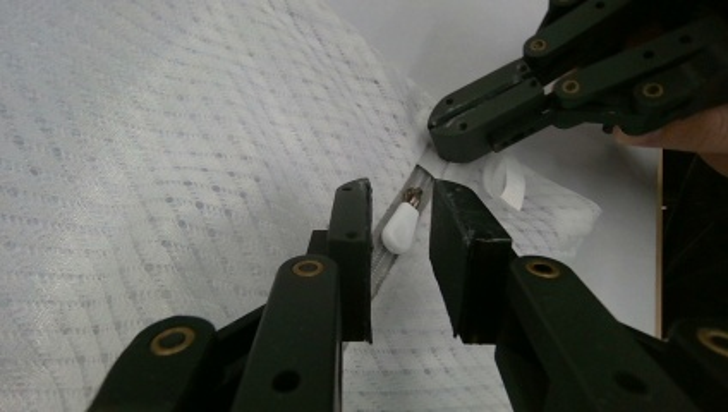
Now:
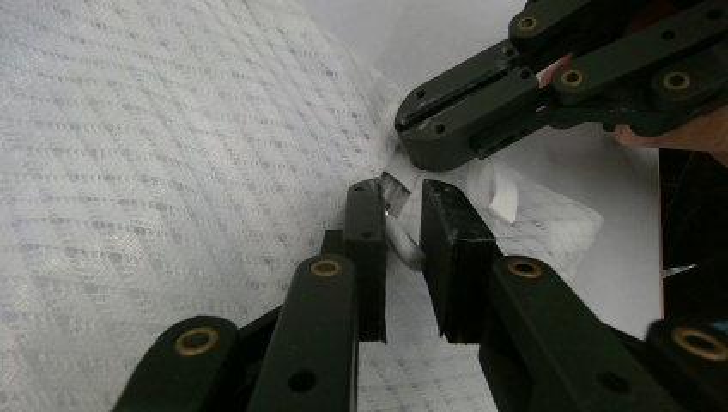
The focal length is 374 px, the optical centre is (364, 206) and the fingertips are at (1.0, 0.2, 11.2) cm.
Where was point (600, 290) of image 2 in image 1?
[598, 273]
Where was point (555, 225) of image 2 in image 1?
[560, 212]
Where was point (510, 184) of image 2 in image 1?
[520, 178]
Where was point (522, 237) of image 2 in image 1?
[532, 220]
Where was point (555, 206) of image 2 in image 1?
[561, 197]
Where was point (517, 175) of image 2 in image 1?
[528, 171]
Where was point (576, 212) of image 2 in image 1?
[578, 202]
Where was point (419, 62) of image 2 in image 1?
[447, 75]
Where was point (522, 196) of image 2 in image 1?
[530, 188]
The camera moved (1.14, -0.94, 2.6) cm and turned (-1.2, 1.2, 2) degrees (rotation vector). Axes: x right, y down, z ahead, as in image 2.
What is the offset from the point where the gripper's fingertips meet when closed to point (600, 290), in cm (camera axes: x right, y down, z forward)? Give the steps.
Match in image 1: (598, 273)
Lens distortion: small
Without the rotation = (598, 273) rotated by (1.2, -1.2, -2) degrees = (589, 256)
Disparity in y = 256 − 290 = -34 px
Pixels from centre = 256 − 206 = 50 px
Depth = (focal length × move down − pixels from centre × move ahead) / disparity = (374 × (-0.94) − 50 × 2.6) / (-34) = (-351.56 − 130) / (-34) = -481.56 / (-34) = 14.2 cm
Right of the camera ≈ 9.1 cm
Down from the camera ≈ 3.3 cm
Offset = (right, down, depth) − fingertips = (9.1, 3.3, 14.2) − (1.0, 0.2, 11.2) = (8.1, 3.1, 3.0) cm
Between the fingers? no
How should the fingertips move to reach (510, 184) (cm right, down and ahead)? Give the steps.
Match in image 1: (520, 178)
Lens distortion: small
Without the rotation = (520, 178) rotated by (1.2, -1.2, -2) degrees = (510, 165)
Disparity in y = 165 − 184 = -19 px
Pixels from centre = 165 − 206 = -41 px
Depth = (focal length × move down − pixels from centre × move ahead) / disparity = (374 × (-0.94) − (-41) × 2.6) / (-19) = (-351.56 − (-106.6)) / (-19) = -244.96 / (-19) = 12.9 cm
Right of the camera = (x − centre x) × depth / focal length = (510 − 364) × 12.9 / 374 = 5.0 cm
Down from the camera = (y − centre y) × depth / focal length = (184 − 206) × 12.9 / 374 = -0.8 cm
Offset = (right, down, depth) − fingertips = (5.0, -0.8, 12.9) − (1.0, 0.2, 11.2) = (4.0, -1.0, 1.7) cm
Between the fingers? no
